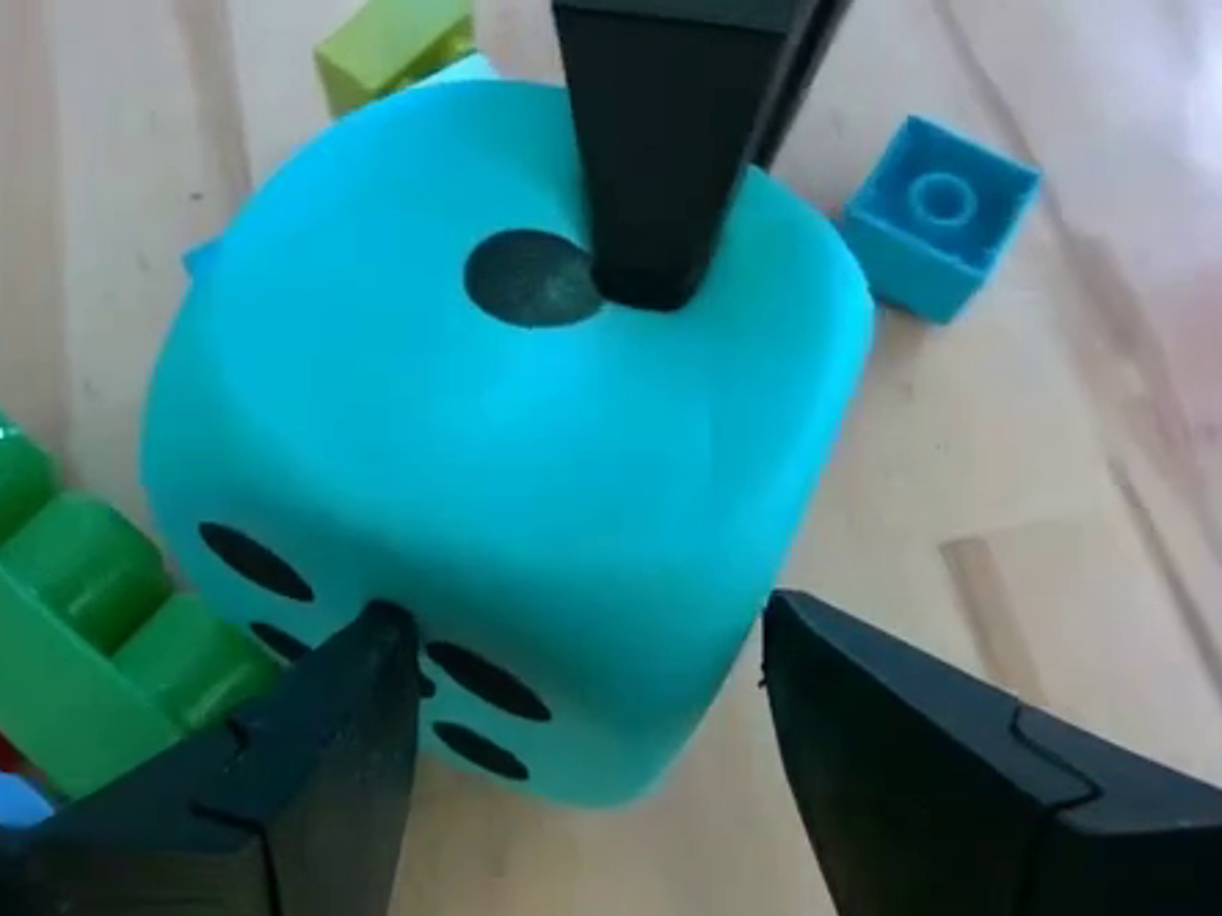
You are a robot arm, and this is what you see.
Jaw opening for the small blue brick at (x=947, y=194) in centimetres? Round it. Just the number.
3
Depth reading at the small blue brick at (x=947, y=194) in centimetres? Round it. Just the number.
19
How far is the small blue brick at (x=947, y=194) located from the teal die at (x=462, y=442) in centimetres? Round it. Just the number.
15
